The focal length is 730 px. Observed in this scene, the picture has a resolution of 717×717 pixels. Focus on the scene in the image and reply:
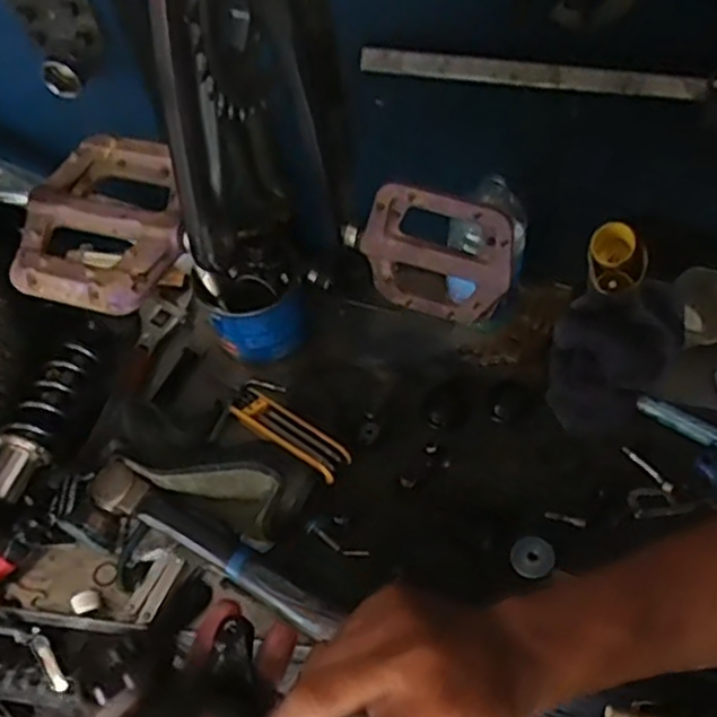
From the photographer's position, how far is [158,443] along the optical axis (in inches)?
26.55

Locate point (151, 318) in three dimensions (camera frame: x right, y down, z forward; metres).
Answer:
(-0.220, -0.040, 0.811)

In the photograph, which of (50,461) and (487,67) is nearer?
(487,67)

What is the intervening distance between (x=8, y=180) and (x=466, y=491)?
1.704 ft

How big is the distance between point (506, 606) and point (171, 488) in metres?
0.375

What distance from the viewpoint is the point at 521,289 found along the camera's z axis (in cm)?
79.2

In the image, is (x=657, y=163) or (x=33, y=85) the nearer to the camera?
(x=657, y=163)

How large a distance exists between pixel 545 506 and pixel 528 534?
0.113 ft

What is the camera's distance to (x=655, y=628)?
36.2cm

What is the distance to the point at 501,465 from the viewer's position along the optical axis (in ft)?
2.200

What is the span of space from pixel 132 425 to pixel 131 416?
0.010 meters

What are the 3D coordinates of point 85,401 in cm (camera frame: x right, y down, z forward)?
(-26.5, 4.4, 73.4)

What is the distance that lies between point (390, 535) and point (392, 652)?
32.9 centimetres

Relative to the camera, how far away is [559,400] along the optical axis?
679 millimetres

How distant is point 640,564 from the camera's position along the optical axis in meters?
0.387

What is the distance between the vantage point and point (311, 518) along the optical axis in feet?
2.123

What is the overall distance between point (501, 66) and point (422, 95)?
76 millimetres

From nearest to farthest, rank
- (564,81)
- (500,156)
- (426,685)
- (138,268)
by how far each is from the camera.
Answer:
(426,685) < (138,268) < (564,81) < (500,156)

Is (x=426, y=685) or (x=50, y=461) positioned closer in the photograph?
(x=426, y=685)

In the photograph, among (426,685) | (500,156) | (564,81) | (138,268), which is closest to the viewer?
(426,685)

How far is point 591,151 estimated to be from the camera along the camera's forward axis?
0.653 metres

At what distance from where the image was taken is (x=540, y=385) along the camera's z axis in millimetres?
700

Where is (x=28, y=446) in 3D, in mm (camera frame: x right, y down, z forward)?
(-298, 82, 682)
